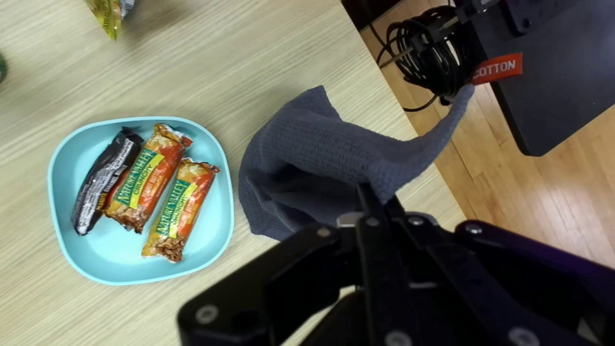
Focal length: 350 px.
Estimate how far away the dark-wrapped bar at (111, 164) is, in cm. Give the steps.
Physical size ≈ 12.1 cm
Edge pixels: (74, 228), (133, 129)
Apparent size = sqrt((133 - 74)^2 + (228 - 129)^2) = 115 px
Depth = focal length * physical size / apparent size = 350 * 12.1 / 115 = 36.8 cm
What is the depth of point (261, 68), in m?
0.442
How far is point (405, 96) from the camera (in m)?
1.284
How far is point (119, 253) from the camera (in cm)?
41.5
